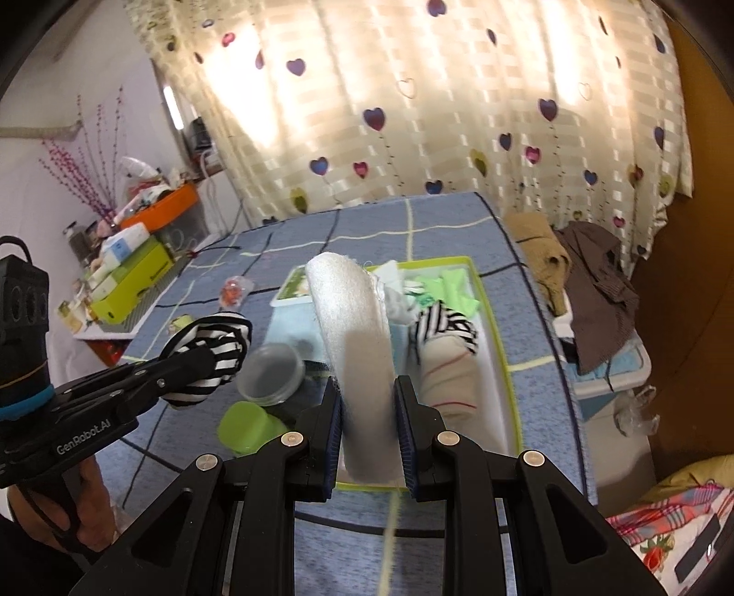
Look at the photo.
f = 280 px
I'd like to know how much farther pixel (449, 369) is than pixel (386, 409) from where the camera is. (Unit: cm) No need to be exact.
about 11cm
Check whether the distance from the camera to pixel (475, 523) is below 3.4cm. Yes or no?
no
What distance is pixel (219, 204) from the camera at? (Unit: cm) No need to be exact.
about 81cm
How far away from the viewer does pixel (378, 330) sit? (Unit: cm) No need to be exact.
about 12cm
Please report the distance between the lens and pixel (457, 455). (Unit: cm) No need to be exact.
about 7cm
What depth does the camera see pixel (319, 144) at? (Unit: cm) No need to be exact.
about 59cm
